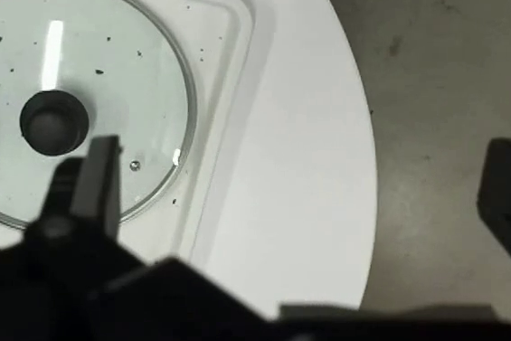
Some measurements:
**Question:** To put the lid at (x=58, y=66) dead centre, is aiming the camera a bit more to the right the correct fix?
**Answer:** No

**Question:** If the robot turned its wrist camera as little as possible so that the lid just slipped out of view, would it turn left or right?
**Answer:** Right

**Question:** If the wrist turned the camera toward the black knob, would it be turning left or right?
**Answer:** Left

